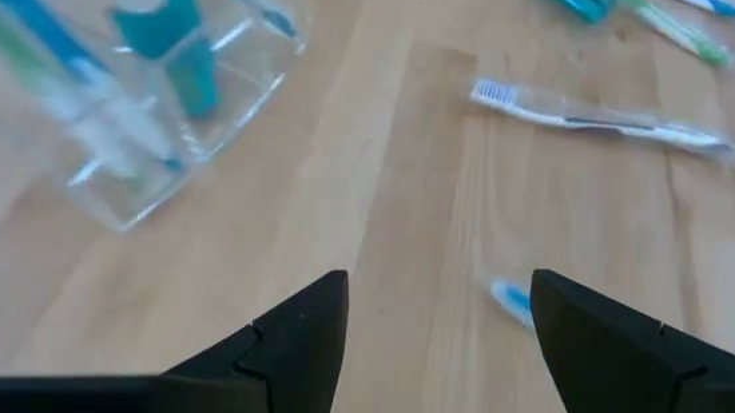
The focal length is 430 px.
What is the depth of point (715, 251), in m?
0.26
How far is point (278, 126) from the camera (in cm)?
27.2
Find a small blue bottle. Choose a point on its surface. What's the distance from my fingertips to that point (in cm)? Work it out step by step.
Where the fingertips would meet: at (437, 284), depth: about 11.0 cm
Small blue bottle: at (155, 12), depth: about 20.6 cm
Forward = object depth - fingertip depth = 20.6 - 11.0 = 9.6 cm
Right of the fingertips: about -12.7 cm
Down from the fingertips: about -11.3 cm
Straight-line distance = sqrt(forward^2 + right^2 + down^2) = sqrt(9.6^2 + (-12.7)^2 + (-11.3)^2) = 19.5 cm
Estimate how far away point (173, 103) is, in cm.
22.2
